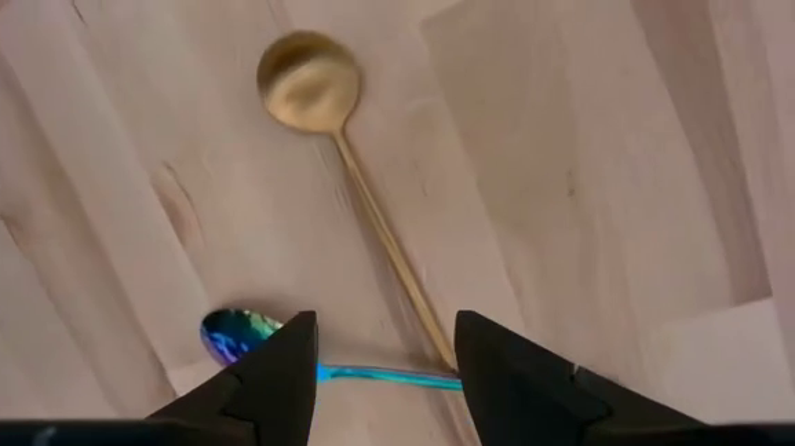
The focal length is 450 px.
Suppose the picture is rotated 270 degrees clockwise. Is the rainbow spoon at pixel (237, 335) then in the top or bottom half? Bottom.
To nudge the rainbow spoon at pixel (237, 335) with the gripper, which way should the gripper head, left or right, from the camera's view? Left.
